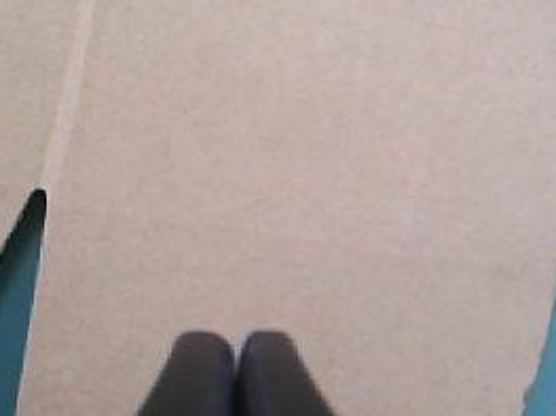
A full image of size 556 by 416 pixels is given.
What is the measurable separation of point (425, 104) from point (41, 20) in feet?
0.274

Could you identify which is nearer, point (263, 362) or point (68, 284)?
point (263, 362)

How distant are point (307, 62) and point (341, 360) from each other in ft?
0.200

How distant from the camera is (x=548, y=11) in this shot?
21.8 cm

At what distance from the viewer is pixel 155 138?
0.214m

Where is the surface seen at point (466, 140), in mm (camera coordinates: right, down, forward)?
(38, -14, 213)

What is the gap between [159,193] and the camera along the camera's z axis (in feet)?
0.696

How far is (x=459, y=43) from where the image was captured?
217 mm

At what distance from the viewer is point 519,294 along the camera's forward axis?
207 millimetres

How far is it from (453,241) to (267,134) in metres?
0.043

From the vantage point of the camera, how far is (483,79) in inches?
8.48

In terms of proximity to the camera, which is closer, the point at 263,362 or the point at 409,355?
the point at 263,362

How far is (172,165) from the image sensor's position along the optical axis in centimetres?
21.3

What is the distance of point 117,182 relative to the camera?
0.213 metres

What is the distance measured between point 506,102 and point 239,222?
0.059m

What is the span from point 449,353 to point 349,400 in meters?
0.021

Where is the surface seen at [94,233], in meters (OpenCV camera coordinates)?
(-0.037, 0.005, 0.211)

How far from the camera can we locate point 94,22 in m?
0.219

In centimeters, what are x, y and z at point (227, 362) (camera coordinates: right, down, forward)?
(-0.5, 1.6, 11.0)

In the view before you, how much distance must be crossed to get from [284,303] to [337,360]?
0.015m
